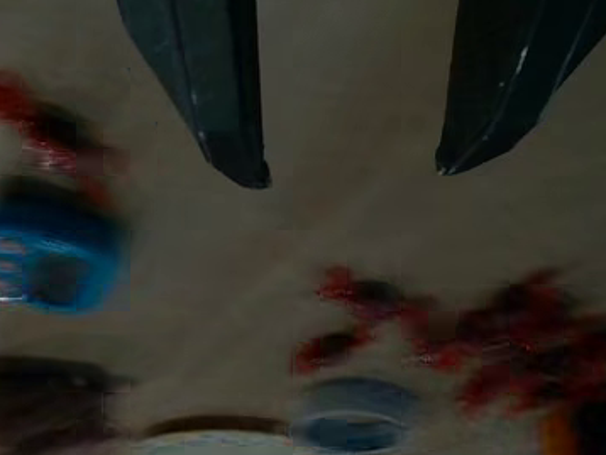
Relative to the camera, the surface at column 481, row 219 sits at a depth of 26 cm.
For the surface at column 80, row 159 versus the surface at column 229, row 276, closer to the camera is the surface at column 80, row 159.
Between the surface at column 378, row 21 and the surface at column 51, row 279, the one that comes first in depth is the surface at column 378, row 21.
